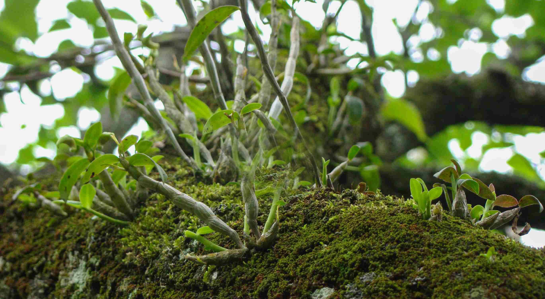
1. How wide is the small orchid seedling located at (x=455, y=188), so I know how far to open the claw? Tell me briefly.
1.1 in wide.
